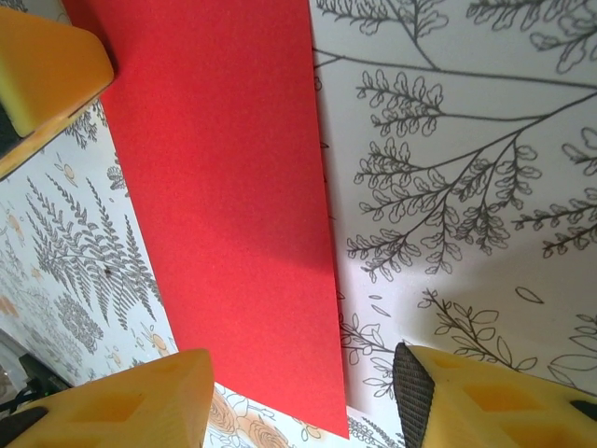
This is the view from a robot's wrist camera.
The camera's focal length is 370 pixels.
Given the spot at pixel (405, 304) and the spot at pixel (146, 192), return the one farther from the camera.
spot at pixel (146, 192)

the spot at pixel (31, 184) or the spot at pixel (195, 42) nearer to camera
spot at pixel (195, 42)

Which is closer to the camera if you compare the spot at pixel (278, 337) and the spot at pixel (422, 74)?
spot at pixel (422, 74)

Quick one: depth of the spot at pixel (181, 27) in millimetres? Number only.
101

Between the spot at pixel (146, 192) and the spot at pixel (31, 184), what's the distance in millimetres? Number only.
119

